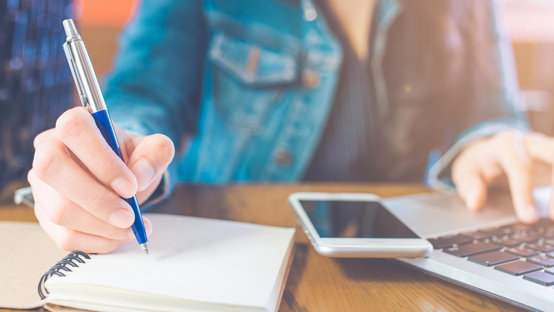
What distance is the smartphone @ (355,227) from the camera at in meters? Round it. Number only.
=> 0.28
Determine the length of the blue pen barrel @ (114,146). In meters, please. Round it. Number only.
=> 0.07
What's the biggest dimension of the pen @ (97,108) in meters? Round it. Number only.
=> 0.13
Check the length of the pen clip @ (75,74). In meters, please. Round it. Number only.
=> 0.03
